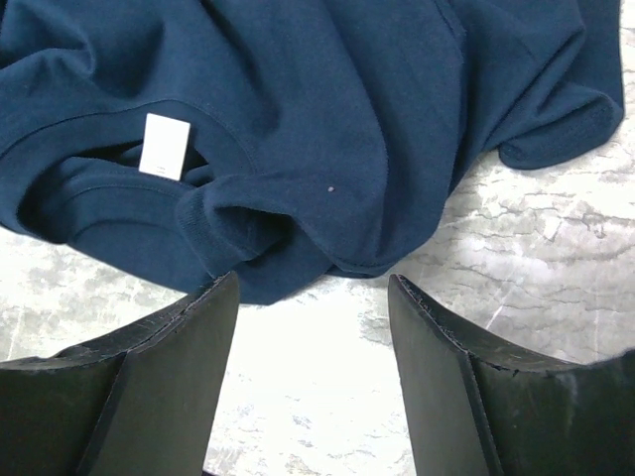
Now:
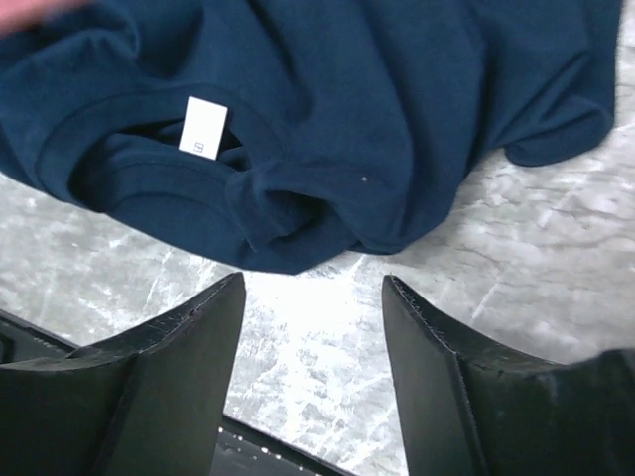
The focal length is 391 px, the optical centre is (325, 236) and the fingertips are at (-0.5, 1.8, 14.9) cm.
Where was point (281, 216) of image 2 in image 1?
[239, 237]
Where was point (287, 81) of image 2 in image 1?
[250, 90]
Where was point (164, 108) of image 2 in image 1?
[126, 129]
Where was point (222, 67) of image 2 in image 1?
[184, 81]
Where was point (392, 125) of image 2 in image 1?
[362, 128]
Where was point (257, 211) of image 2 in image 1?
[212, 232]
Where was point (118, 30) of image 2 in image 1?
[76, 49]
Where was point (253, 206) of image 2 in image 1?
[207, 227]
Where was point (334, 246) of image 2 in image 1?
[310, 270]
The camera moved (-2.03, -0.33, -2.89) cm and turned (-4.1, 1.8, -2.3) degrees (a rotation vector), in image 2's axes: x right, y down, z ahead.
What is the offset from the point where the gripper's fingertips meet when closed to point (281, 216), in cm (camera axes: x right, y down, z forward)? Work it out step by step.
Match in image 1: (239, 237)
Lens distortion: small
Without the rotation = (239, 237) rotated by (4.1, -1.8, 2.3) degrees = (226, 205)
Shift in x = 226 - 281 = -55 px
Pixels from centre = 226 - 325 = -99 px
Depth = (focal length * move right - pixels from centre * move ahead) / shift = (391 * (-2.03) - (-99) * (-2.89)) / (-55) = (-793.73 - 286.11) / (-55) = -1079.84 / (-55) = 19.6 cm
Right of the camera = (x - centre x) * depth / focal length = (281 - 325) * 19.6 / 391 = -2.2 cm
Down from the camera = (y - centre y) * depth / focal length = (216 - 236) * 19.6 / 391 = -1.0 cm
From the fingertips = (right, down, depth) - fingertips = (-2.2, -1.0, 19.6) - (-0.5, 1.8, 14.9) = (-1.7, -2.8, 4.7) cm
Between the fingers? no
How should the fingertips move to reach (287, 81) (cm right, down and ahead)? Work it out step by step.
Match in image 1: (250, 90)
Lens distortion: small
Without the rotation = (250, 90) rotated by (4.1, -1.8, 2.3) degrees = (241, 53)
Shift in x = 241 - 287 = -46 px
Pixels from centre = 241 - 325 = -84 px
Depth = (focal length * move right - pixels from centre * move ahead) / shift = (391 * (-2.03) - (-84) * (-2.89)) / (-46) = (-793.73 - 242.76) / (-46) = -1036.49 / (-46) = 22.5 cm
Right of the camera = (x - centre x) * depth / focal length = (287 - 325) * 22.5 / 391 = -2.2 cm
Down from the camera = (y - centre y) * depth / focal length = (81 - 236) * 22.5 / 391 = -8.9 cm
From the fingertips = (right, down, depth) - fingertips = (-2.2, -8.9, 22.5) - (-0.5, 1.8, 14.9) = (-1.7, -10.7, 7.6) cm
Between the fingers? no
